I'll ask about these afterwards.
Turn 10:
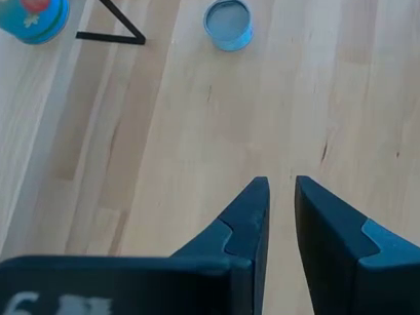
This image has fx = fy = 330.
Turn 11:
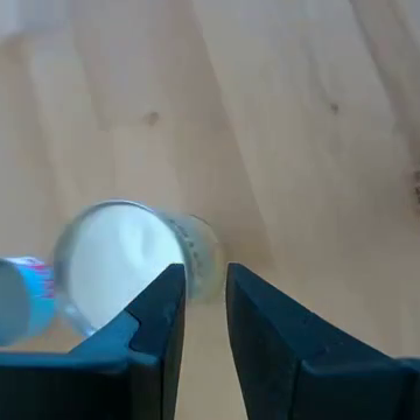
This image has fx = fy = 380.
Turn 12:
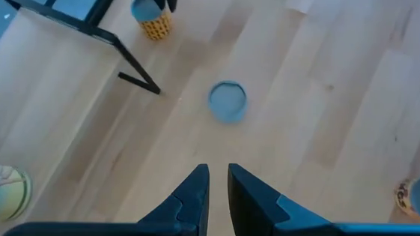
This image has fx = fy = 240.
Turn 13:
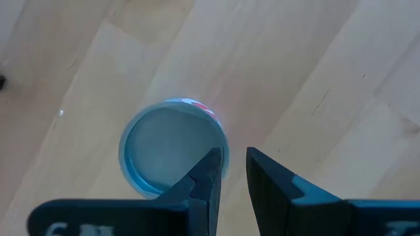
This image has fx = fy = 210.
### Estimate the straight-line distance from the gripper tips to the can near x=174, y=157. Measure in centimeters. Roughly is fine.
4

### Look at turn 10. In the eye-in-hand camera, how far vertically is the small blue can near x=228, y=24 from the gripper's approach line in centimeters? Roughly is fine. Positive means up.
4

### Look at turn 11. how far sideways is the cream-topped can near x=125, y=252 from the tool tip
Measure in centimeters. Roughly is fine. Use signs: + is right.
-3

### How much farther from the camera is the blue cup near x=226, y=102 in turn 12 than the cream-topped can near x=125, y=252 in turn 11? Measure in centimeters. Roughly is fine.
23

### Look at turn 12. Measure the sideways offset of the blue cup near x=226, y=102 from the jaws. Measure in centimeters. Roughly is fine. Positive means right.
4

